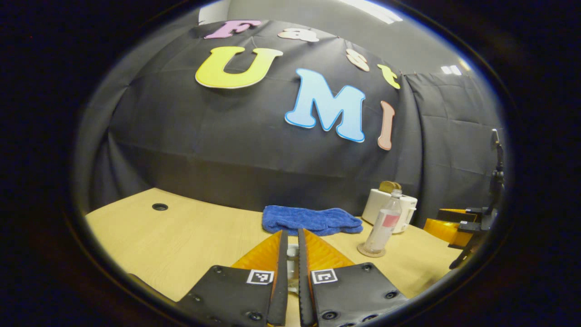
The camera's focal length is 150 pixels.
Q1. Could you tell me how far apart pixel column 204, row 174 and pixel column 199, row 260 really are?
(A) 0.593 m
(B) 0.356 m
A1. B

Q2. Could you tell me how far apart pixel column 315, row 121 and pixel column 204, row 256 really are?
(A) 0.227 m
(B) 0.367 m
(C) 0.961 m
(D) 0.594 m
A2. D

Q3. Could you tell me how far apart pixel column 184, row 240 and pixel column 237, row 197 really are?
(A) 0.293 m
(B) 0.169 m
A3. A

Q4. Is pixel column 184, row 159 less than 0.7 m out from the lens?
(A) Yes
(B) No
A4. A

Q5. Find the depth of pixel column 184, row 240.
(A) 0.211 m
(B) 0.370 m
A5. A

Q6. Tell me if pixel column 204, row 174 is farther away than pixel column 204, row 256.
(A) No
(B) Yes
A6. B

